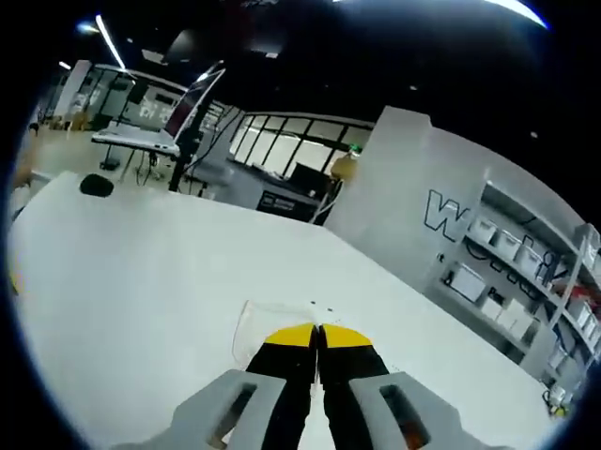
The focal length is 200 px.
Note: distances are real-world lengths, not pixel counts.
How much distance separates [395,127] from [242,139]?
4.54 metres

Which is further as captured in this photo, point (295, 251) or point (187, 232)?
point (295, 251)

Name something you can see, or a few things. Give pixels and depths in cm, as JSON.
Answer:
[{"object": "lettered white wall", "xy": [413, 197], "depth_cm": 228.0}]

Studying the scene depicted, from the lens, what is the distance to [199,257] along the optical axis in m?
0.30

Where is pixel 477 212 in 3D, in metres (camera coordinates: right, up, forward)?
(1.983, 0.255, 1.758)

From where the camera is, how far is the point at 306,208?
8.581 feet

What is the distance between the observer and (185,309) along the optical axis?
0.19 meters

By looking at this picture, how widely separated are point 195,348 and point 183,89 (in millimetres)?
6013

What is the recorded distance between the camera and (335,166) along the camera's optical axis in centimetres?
245.9

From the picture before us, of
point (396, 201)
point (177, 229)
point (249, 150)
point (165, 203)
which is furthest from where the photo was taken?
point (249, 150)

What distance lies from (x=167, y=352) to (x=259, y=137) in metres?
5.74

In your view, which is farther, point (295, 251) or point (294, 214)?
point (294, 214)

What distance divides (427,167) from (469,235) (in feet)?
3.78

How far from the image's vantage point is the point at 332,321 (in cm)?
31.6

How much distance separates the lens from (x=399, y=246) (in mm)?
1055

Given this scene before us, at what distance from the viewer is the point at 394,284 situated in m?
0.68

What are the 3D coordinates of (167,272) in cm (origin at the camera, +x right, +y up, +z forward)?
(-20.4, -5.5, 22.1)

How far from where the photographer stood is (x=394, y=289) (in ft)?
2.09
